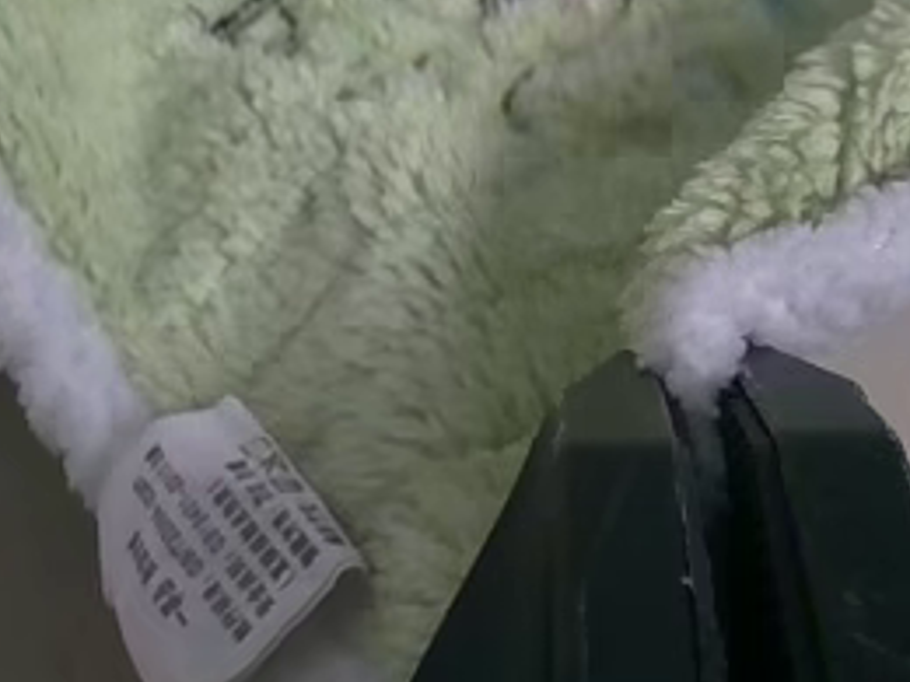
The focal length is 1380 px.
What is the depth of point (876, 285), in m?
0.094
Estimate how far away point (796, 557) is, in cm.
7.0
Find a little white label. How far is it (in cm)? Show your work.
Location: (222, 543)
Opposite edges: (120, 617), (293, 469)
Apparent size = √((293 − 120)² + (617 − 469)²) = 228 px
Actual size ≈ 1.9 cm
Distance from the camera = focal length × actual size ÷ apparent size = 1380 × 1.9 ÷ 228 = 11.5 cm
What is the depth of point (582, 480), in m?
0.074
